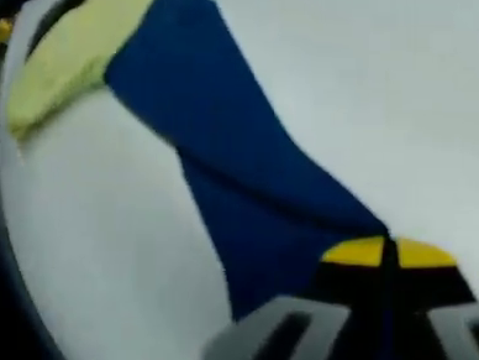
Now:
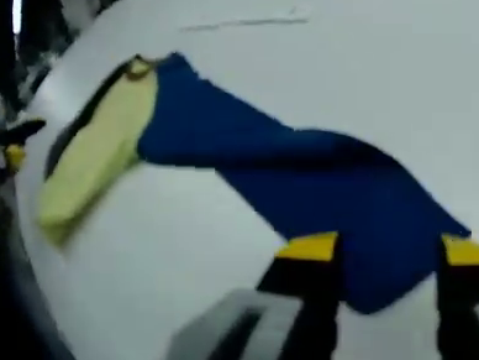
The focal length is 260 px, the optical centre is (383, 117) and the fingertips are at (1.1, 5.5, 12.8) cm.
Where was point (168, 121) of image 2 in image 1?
[150, 45]
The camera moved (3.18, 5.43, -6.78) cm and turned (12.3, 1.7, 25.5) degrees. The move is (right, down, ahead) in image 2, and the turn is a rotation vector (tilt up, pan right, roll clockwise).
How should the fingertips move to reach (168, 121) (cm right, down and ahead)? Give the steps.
Same point in image 1: (150, 45)
Lens distortion: too large to triangulate
Depth ≈ 20.9 cm
Right of the camera ≈ -23.3 cm
Down from the camera ≈ 0.5 cm
From the fingertips = (right, down, depth) − fingertips = (-23.3, 0.5, 20.9) − (1.1, 5.5, 12.8) = (-24.4, -5.0, 8.1) cm
Would the fingertips close on that exact spot? no
